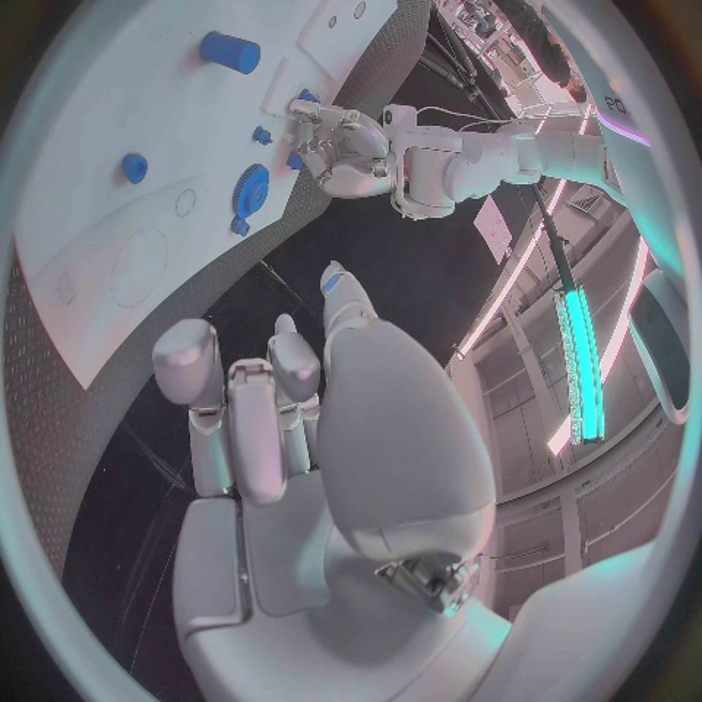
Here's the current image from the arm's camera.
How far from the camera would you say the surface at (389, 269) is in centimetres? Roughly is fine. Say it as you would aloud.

One hundred four centimetres

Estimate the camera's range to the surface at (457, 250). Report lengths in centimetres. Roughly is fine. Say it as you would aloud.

One hundred centimetres

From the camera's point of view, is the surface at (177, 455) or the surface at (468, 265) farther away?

The surface at (468, 265)

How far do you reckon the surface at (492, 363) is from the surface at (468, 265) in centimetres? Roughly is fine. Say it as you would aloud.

Two hundred twenty-four centimetres

